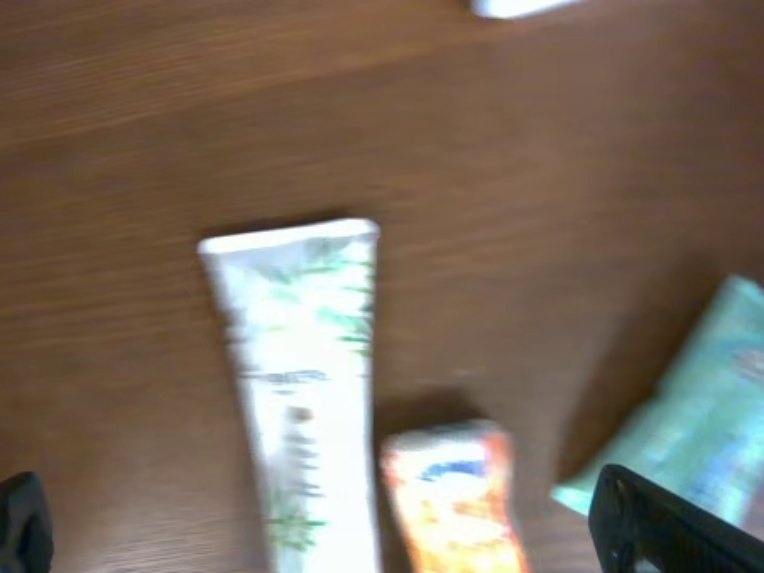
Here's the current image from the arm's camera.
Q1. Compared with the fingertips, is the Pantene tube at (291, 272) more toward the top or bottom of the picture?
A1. top

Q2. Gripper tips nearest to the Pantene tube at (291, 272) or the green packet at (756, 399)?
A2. the Pantene tube

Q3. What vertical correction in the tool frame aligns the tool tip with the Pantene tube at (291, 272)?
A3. 24 mm down

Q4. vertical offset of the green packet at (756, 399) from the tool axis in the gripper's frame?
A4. 62 mm down

